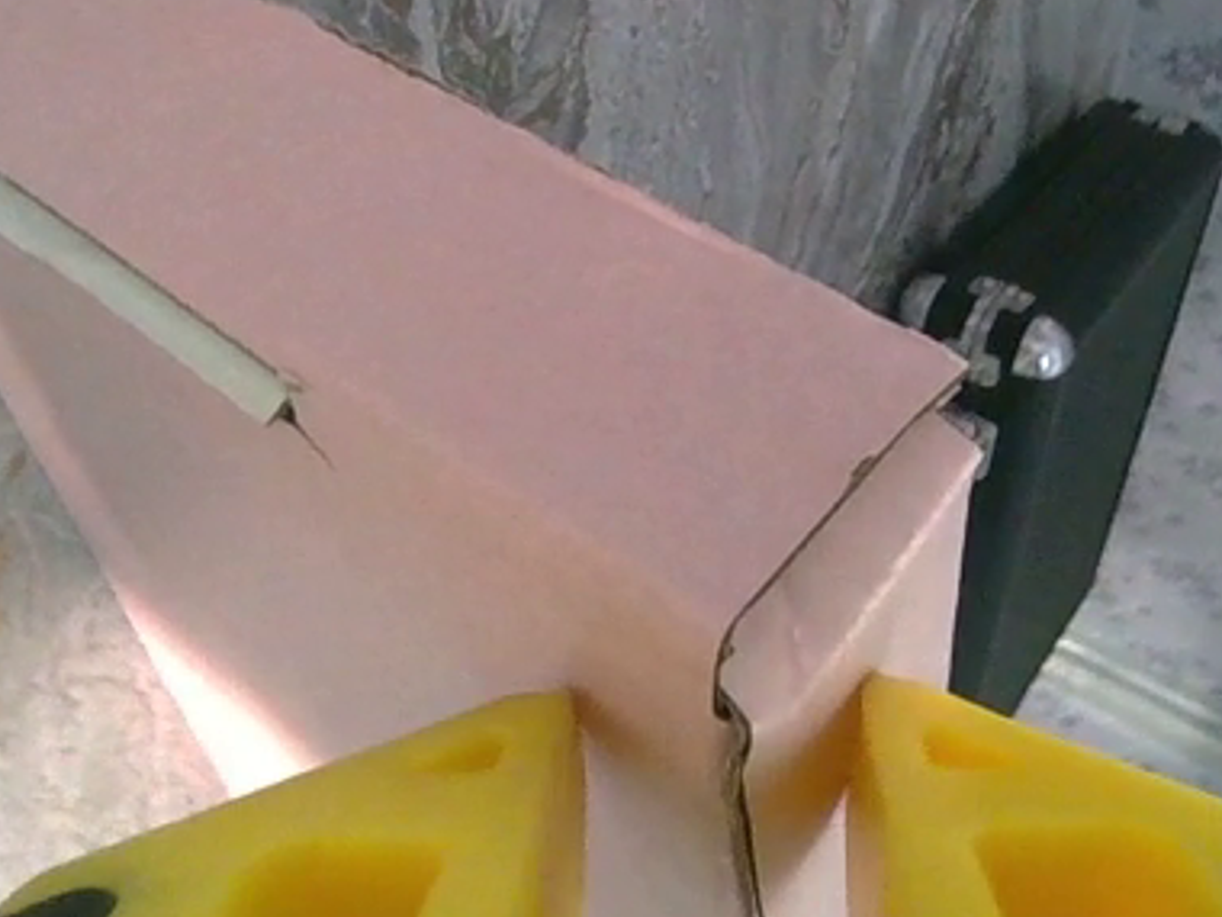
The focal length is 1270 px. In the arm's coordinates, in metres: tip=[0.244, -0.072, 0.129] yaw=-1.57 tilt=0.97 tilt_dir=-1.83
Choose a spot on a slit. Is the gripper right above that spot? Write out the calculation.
Slit: at (123, 284)
Going straight down, the gripper lands at: (440, 593)
Offset right in the image ≈ -0.002 m
Offset up in the image ≈ 0.020 m
Image right, in the arm's axes = (cos(yaw), sin(yaw)) = (cos(-1.57), sin(-1.57)) = (0.001, -1.000)
Image up, in the arm's axes = (-sin(yaw), cos(yaw)) = (1.000, 0.001)
Move = offset right · image right + offset up · image up = -0.002 · (0.001, -1.000) + 0.020 · (1.000, 0.001) = (0.020, 0.002) m
Target = tip + move = (0.244, -0.072) + (0.020, 0.002) = (0.264, -0.070) m
Length of the move = √(0.020² + 0.002²) = 0.02010 m
Lined up (within 0.02 m)? 0.02010 ≥ 0.02, so no
